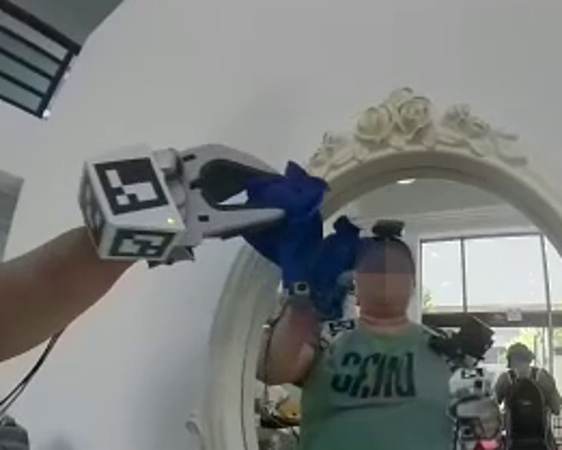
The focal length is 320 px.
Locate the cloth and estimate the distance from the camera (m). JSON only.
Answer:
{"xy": [304, 240], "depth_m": 0.397}

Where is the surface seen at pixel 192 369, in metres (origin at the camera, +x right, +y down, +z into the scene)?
(-0.145, 0.217, 0.474)

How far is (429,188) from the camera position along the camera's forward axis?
405 millimetres

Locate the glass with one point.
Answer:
[388, 218]

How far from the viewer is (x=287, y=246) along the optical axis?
39.6 cm

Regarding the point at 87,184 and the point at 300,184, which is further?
the point at 300,184

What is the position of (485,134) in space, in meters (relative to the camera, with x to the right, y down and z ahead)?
(0.224, -0.117, 0.345)

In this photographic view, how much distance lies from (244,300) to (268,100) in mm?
357

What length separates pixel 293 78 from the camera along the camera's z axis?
0.59m

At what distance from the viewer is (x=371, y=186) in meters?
0.44

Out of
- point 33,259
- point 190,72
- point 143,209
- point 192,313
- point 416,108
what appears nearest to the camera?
point 143,209

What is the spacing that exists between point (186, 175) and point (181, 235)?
78 millimetres

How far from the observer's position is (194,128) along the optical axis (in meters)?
0.71

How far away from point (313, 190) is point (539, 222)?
254mm

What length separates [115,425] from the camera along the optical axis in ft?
1.81

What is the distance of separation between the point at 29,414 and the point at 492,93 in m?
1.48

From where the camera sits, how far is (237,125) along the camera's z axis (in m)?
0.62

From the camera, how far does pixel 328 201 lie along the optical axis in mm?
458

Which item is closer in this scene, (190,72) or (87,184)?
(87,184)
